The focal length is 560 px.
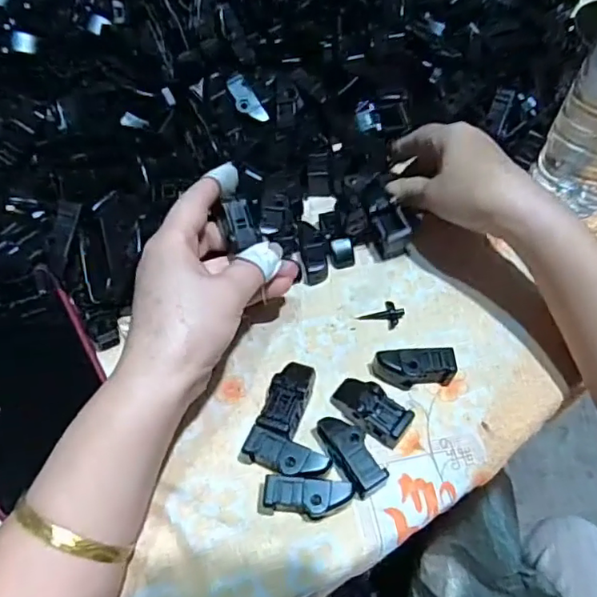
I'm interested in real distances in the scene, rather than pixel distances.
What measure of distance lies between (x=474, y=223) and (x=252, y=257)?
13.8cm

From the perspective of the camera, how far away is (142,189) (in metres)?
0.400

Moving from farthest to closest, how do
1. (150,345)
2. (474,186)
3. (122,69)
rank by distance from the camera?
1. (122,69)
2. (474,186)
3. (150,345)

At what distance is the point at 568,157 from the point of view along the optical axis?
0.454 metres

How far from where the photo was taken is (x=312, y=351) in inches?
14.39

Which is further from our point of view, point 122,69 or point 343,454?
point 122,69

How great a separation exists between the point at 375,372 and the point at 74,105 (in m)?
0.275

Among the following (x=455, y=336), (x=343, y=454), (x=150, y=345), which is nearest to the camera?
(x=150, y=345)

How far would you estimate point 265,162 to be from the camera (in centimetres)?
42.2

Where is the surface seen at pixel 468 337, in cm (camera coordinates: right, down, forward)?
(11.7, 2.7, 37.3)

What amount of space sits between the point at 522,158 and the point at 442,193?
12.2 centimetres

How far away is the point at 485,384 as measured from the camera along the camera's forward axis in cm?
35.5

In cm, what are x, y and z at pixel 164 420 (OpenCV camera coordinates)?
(-6.2, 5.9, 26.8)

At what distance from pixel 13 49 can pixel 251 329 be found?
0.254m

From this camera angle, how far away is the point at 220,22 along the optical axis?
0.451 metres

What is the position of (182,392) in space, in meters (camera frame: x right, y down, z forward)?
(-0.054, 0.046, 0.271)

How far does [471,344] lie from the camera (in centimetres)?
37.1

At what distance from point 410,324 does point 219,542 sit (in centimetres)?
18.4

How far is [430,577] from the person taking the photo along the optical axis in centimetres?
62.3

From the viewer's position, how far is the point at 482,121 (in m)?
0.438

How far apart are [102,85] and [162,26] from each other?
64 mm

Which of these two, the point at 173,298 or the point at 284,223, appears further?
the point at 284,223

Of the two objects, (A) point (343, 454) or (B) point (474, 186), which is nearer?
(A) point (343, 454)
